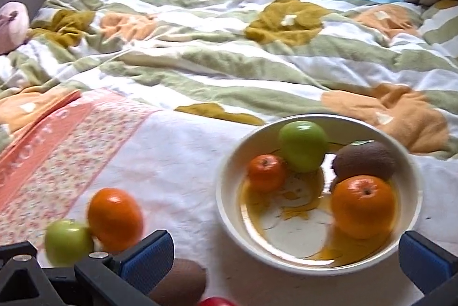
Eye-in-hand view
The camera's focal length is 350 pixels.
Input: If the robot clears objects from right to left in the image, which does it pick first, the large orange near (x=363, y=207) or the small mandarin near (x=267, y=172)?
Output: the large orange
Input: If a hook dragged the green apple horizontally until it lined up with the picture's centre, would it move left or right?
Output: left
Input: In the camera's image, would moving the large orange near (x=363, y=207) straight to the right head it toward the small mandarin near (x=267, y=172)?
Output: no
